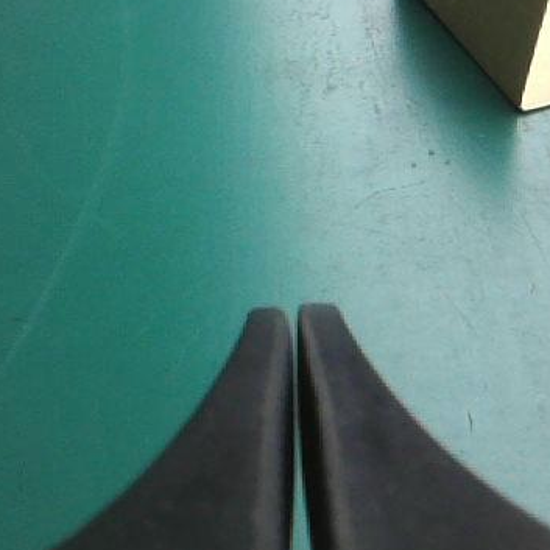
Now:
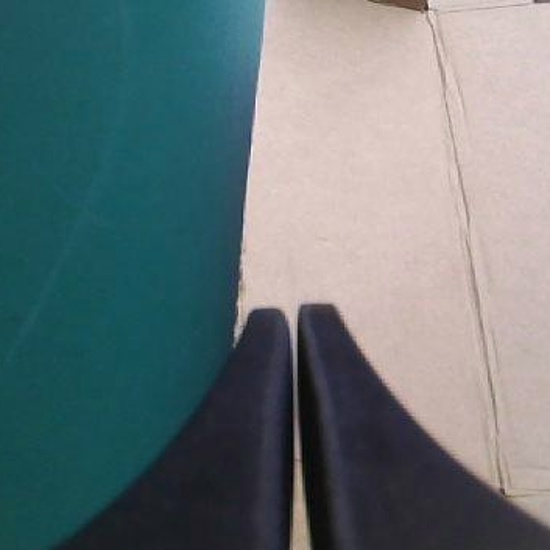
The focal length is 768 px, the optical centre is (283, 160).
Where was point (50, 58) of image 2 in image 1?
[51, 58]
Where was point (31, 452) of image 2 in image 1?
[33, 454]
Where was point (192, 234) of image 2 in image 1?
[194, 234]
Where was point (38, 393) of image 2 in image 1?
[39, 394]
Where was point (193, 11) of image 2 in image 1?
[195, 10]
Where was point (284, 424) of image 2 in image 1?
on the gripper
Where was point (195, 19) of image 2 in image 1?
[196, 18]
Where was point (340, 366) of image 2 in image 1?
on the gripper
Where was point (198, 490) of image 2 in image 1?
on the gripper
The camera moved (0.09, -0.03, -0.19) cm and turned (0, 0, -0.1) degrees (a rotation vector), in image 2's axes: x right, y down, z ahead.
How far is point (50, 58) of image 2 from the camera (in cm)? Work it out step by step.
Match in image 1: (51, 58)
Lens distortion: small
Corrected for the turn = (51, 58) rotated by (0, 0, 0.1) degrees = (51, 58)
Disparity in x = 51 - 50 = 1 px, too small to triangulate
Depth ~ 49.3 cm
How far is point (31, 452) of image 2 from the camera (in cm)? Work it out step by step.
Match in image 1: (33, 454)
Lens distortion: small
Corrected for the turn = (33, 454) rotated by (0, 0, 0.1) degrees = (32, 454)
Disparity in y = 454 - 452 = 2 px, too small to triangulate
Depth ~ 29.3 cm
